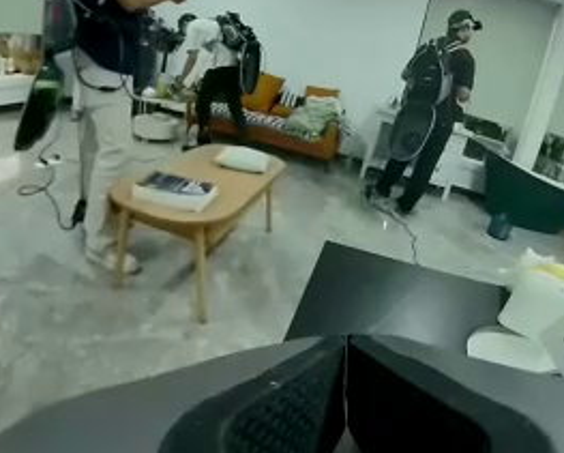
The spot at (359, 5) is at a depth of 3.05 m.
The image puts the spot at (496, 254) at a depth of 2.22 m.
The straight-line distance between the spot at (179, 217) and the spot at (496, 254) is 2.33 m.
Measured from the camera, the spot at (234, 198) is 1.28 m away.
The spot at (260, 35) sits 3.49 m from the camera.
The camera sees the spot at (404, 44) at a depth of 3.09 m.
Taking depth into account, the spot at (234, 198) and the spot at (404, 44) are 3.06 m apart.
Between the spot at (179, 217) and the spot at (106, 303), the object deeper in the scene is the spot at (106, 303).
